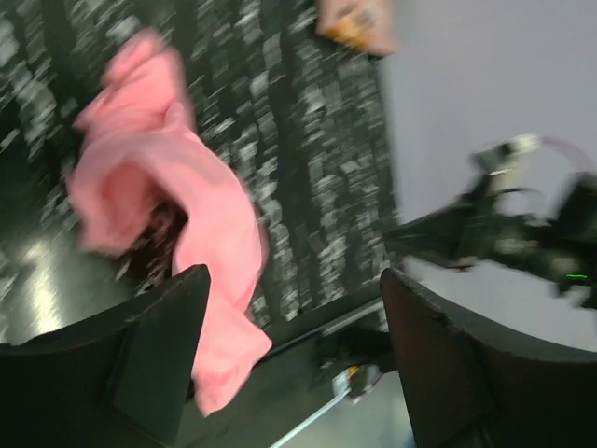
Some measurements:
When the point at (170, 360) and the point at (90, 256) are compared by distance to the camera, the closer is the point at (170, 360).
From the lens, the point at (334, 430) is about 0.614 meters away.
The 3D distance between the point at (525, 151) and the point at (90, 256) comes to 0.762 meters.
The depth of the point at (525, 151) is 0.709 meters.
From the look of it, the point at (540, 172) is 0.699 meters from the camera.
The distance between the lens and the point at (305, 135) is 0.608 meters.
